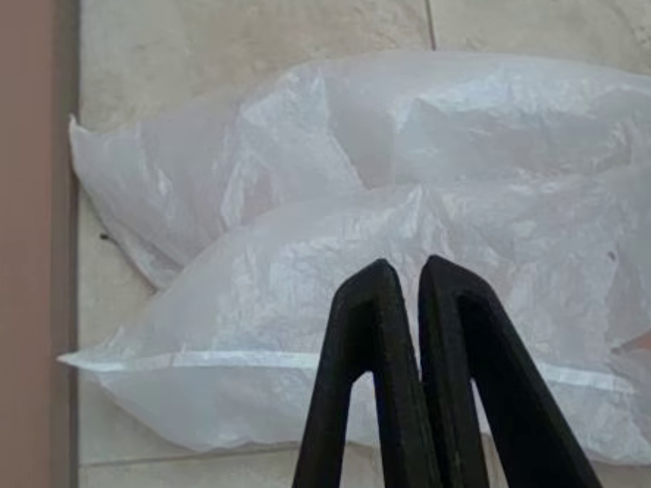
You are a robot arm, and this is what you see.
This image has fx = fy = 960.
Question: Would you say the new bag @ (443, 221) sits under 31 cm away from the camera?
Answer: nope

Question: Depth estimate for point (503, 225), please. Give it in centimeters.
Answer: The z-distance from the camera to point (503, 225) is 63.5 cm.

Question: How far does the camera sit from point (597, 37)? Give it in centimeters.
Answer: Along the camera's viewing axis, point (597, 37) is 88.4 cm out.

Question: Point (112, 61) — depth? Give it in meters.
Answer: From the lens, point (112, 61) is about 0.848 m away.

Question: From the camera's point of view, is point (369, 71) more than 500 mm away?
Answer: yep

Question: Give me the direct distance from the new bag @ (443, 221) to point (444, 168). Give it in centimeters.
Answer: The segment joining the new bag @ (443, 221) and point (444, 168) has a length of 6.9 cm.

